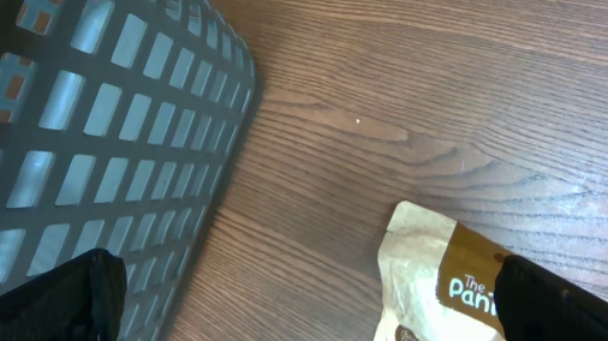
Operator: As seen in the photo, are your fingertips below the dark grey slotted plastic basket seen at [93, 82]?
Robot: Yes.
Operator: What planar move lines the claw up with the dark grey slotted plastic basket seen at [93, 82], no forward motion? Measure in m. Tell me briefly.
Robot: 0.096 m left and 0.017 m up.
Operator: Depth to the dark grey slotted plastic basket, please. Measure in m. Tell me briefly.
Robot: Estimated at 0.175 m.
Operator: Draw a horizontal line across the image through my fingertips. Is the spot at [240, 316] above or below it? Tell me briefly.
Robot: The spot at [240, 316] appears below the fingertips in the image.
